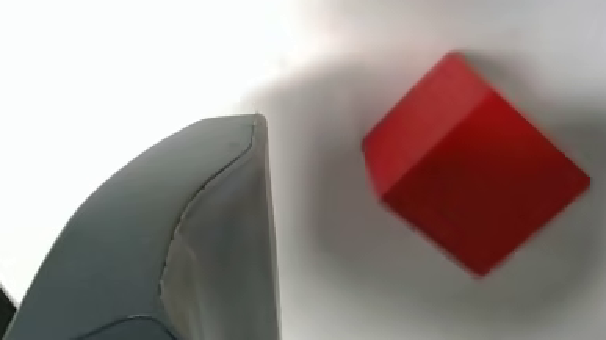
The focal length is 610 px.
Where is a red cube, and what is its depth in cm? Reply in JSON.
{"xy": [476, 165], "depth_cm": 15.5}
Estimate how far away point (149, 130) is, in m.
0.194
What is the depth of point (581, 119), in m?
0.190
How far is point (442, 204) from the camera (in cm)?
15.9
